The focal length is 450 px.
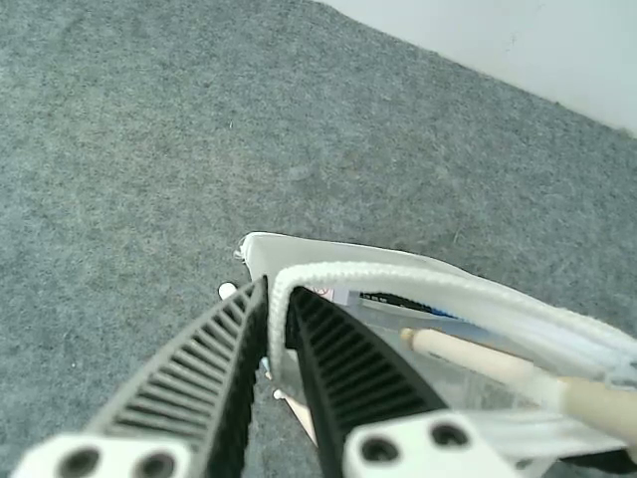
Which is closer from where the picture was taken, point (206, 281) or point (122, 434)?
point (122, 434)

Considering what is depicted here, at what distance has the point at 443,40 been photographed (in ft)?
1.345

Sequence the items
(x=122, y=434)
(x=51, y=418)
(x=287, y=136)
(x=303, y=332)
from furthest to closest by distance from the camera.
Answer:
1. (x=287, y=136)
2. (x=51, y=418)
3. (x=303, y=332)
4. (x=122, y=434)

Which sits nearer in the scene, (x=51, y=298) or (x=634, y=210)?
(x=51, y=298)

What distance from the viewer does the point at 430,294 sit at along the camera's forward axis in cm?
14.0

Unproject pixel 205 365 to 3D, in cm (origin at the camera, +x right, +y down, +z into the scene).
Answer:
(-2.5, 2.7, 9.9)

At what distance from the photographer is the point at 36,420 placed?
0.865ft

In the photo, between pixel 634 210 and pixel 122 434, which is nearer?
pixel 122 434

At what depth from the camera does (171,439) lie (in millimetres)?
79

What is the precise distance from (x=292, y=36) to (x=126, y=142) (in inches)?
6.66

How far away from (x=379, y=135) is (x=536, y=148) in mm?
145

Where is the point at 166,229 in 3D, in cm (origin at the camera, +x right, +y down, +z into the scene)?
(-10.8, -1.0, 31.9)

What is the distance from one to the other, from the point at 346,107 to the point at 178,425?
1.117ft

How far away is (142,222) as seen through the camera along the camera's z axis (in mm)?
318

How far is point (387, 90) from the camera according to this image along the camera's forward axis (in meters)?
0.395

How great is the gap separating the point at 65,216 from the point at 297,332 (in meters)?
0.259

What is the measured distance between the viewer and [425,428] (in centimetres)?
7.7

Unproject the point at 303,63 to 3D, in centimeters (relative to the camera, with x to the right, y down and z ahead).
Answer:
(-1.3, -15.6, 38.8)

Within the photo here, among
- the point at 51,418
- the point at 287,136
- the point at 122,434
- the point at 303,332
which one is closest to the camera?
the point at 122,434

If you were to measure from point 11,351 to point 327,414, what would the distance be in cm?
26.8

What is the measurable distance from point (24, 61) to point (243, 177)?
0.195 metres

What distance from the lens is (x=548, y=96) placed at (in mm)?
425

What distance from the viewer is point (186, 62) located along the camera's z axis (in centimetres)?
37.2
